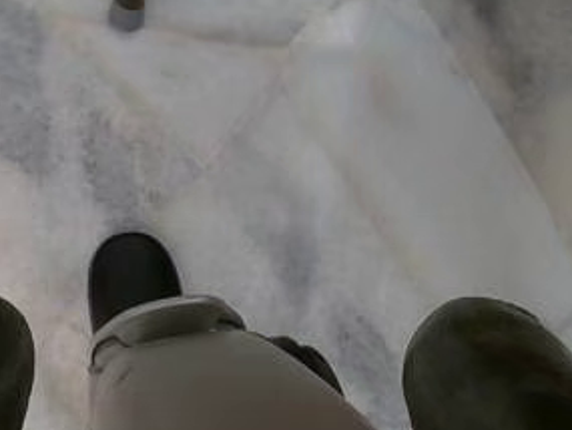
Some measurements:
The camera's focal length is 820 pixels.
Prompt: Determine whether pixel [420, 73] is positioned at a distance of less than 49 centimetres from the camera. (yes/no)
Response: no

Prompt: Checking: how far is pixel [514, 123] from pixel [420, 73]? A rough figure will do. Don't use digits.
Response: eight centimetres

Prompt: Measure the straight-line distance from pixel [288, 13] to pixel [121, 320]. A rough figure will do. Don't use digits.
Response: thirty-nine centimetres

Prompt: How much is the distance from pixel [384, 159] to pixel [97, 87]? A rough figure will do. Don't use digits.
Response: twenty-two centimetres

Prompt: How far does pixel [121, 320] lie from the point of view of this shot? A rough figure will do. Don't use digits.
Response: thirty centimetres

